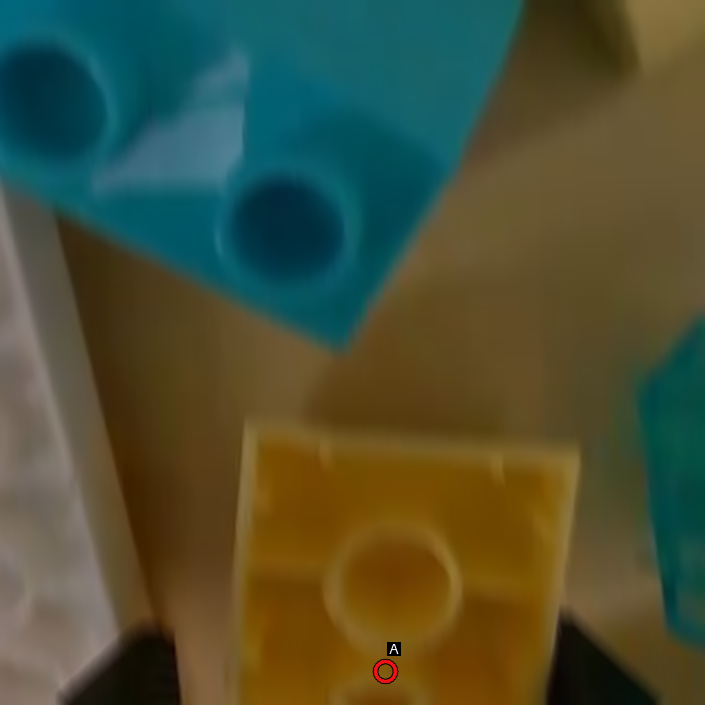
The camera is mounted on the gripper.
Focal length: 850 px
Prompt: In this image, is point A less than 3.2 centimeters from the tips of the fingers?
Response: Yes.

